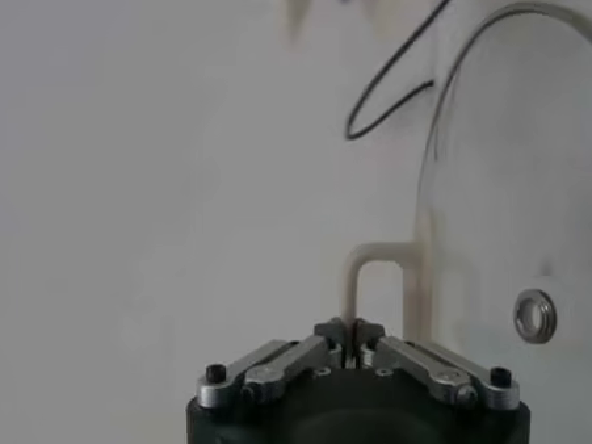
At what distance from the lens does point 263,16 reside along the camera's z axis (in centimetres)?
59.3

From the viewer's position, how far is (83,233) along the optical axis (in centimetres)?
58.8

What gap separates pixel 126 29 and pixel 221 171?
229 mm

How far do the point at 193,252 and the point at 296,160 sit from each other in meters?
0.183

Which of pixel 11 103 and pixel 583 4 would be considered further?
pixel 11 103

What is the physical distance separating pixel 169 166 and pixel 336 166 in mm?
222

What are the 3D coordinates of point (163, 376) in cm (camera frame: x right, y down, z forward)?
(-17.4, 20.4, 57.9)

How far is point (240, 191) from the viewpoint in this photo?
582mm

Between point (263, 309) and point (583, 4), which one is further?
point (263, 309)

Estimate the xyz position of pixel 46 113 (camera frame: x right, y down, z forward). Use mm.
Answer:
(-331, -144, 593)

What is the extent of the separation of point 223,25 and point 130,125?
0.184 meters

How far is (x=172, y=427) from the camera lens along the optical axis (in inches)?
22.78

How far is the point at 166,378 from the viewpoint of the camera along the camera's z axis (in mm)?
578

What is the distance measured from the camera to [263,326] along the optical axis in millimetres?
576

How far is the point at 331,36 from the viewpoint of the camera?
22.91 inches

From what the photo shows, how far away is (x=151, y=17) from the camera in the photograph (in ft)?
1.942

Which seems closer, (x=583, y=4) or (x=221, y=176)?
(x=583, y=4)

